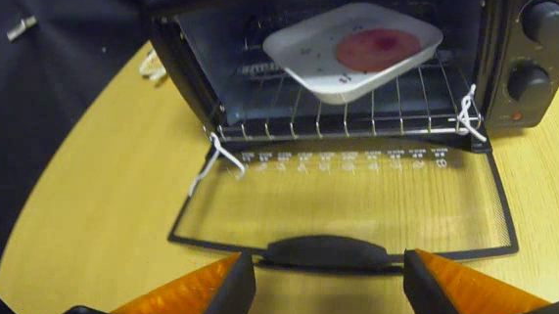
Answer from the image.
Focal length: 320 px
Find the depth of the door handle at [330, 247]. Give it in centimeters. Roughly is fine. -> Around 23 cm
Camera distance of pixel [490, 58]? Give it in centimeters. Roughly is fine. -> Around 18 cm
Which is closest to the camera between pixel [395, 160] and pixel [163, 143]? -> Pixel [395, 160]
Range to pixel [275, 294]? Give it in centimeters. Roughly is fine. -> Around 22 cm
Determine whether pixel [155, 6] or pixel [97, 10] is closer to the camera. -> Pixel [155, 6]
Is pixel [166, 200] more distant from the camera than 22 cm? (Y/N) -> Y
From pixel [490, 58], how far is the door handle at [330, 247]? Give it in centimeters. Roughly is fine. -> Around 20 cm
